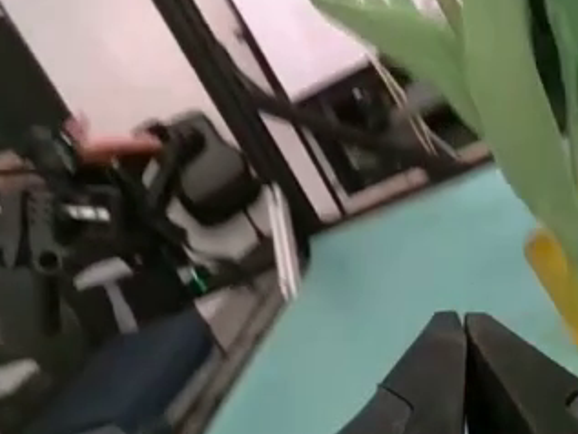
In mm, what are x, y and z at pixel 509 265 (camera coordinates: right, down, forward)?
(187, 41, 479)

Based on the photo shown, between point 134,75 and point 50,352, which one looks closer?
point 50,352

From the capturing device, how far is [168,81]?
3.690 m

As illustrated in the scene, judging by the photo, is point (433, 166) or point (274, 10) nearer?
point (433, 166)

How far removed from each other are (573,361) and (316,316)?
31.2 centimetres

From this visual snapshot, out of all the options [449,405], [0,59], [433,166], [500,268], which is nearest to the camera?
[449,405]

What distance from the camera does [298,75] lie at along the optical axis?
12.076 feet

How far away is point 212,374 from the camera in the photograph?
9.807 ft

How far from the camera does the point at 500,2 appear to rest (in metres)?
0.116

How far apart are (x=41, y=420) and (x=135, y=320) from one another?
0.433 meters

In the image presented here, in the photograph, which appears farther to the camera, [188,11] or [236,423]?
[188,11]

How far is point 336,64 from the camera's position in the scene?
3.578 m

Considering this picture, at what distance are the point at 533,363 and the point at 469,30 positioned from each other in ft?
0.254

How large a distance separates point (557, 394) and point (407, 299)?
0.469 metres

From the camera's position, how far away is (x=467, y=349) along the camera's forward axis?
8.5 cm

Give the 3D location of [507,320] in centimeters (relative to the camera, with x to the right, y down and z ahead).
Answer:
(15.9, 7.6, 41.2)

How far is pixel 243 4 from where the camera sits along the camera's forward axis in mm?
3614

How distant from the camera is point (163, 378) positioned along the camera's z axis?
1873mm

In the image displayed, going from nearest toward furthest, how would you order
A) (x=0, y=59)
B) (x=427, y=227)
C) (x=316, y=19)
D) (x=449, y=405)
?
(x=449, y=405) → (x=427, y=227) → (x=0, y=59) → (x=316, y=19)

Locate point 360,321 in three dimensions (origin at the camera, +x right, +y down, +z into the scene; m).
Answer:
(0.066, 0.096, 0.544)

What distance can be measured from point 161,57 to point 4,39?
1.240m

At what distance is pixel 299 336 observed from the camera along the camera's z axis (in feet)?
1.931

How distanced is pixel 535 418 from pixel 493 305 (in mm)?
403
